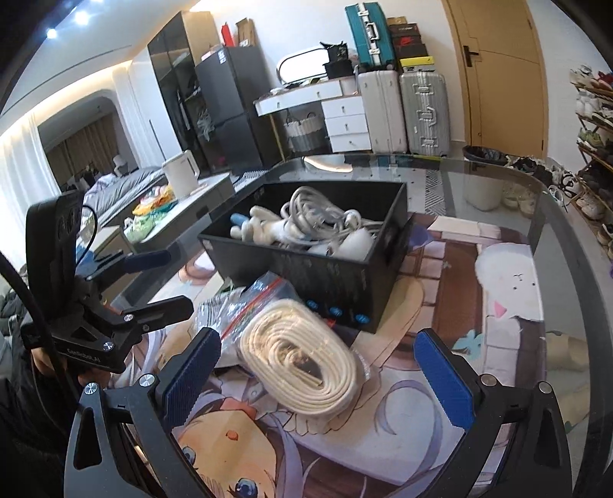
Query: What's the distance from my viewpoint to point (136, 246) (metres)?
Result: 0.743
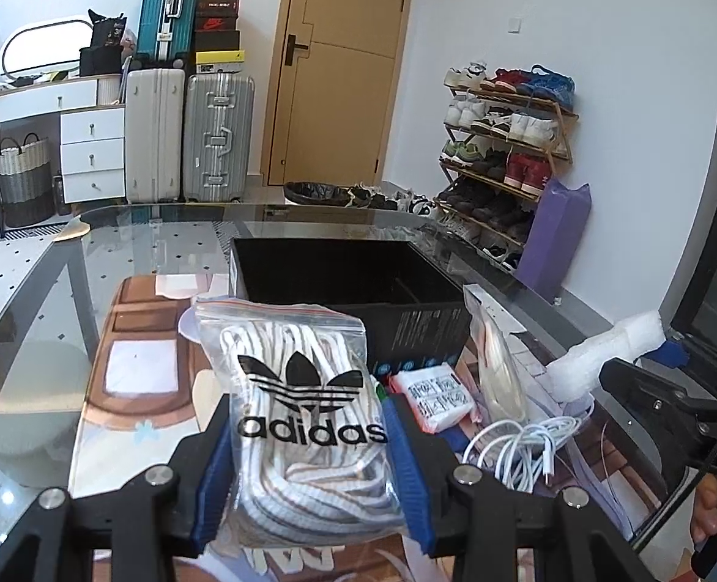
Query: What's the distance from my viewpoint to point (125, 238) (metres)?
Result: 0.449
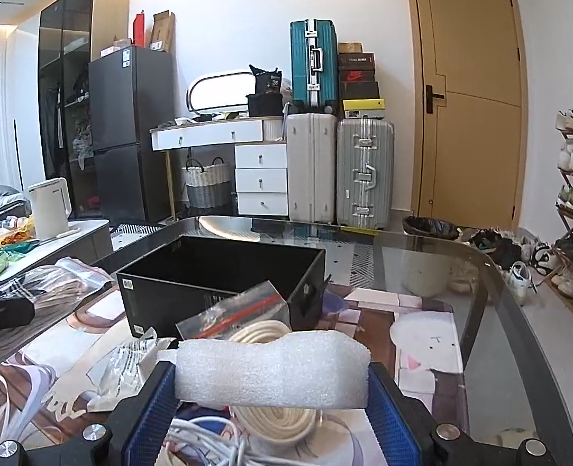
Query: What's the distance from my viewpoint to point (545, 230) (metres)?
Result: 1.730
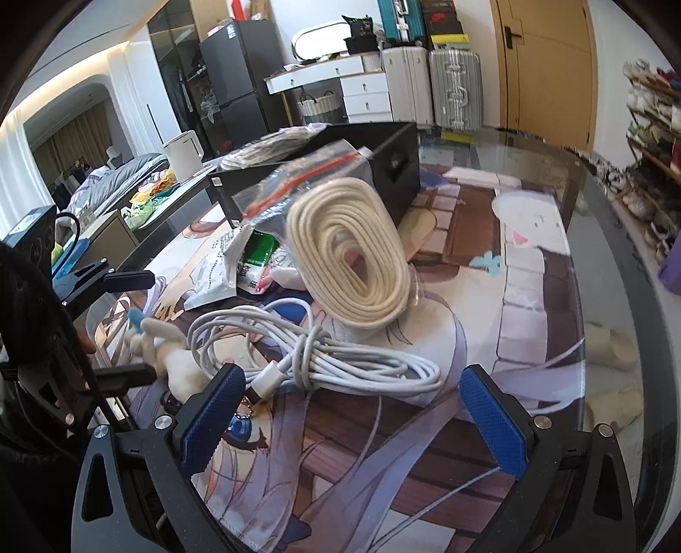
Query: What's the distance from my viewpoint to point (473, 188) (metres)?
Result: 0.243
